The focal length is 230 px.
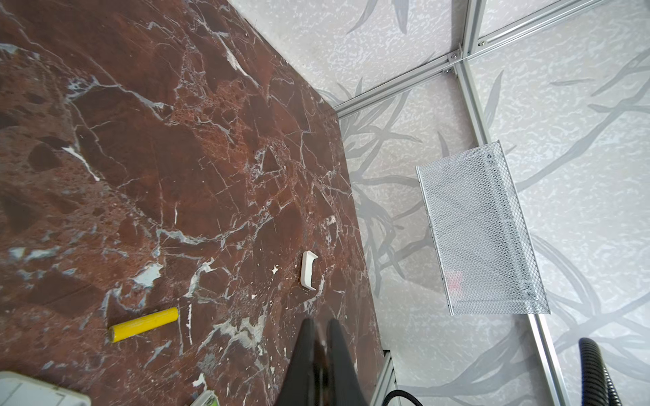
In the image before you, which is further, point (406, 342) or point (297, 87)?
point (406, 342)

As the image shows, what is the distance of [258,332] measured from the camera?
272 millimetres

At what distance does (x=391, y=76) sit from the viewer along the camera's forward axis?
68.2 cm

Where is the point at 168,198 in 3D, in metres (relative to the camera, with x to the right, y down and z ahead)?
(-0.146, -0.003, 0.214)

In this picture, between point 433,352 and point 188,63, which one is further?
point 433,352

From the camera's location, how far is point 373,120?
0.740 metres

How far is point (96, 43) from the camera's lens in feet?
0.622

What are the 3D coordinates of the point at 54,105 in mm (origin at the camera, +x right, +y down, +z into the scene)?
(-188, -63, 159)

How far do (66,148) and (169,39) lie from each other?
0.162 meters

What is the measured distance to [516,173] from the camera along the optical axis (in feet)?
1.888

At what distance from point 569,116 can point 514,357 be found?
0.556 meters

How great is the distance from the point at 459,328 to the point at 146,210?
735 millimetres

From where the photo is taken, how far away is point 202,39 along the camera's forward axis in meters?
0.295

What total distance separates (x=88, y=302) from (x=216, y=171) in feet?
0.507

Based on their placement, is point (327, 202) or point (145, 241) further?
point (327, 202)

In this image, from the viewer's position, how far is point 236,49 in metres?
0.352

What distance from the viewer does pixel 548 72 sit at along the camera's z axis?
1.817 ft

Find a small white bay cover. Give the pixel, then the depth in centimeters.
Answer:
[308, 270], 38.5 centimeters
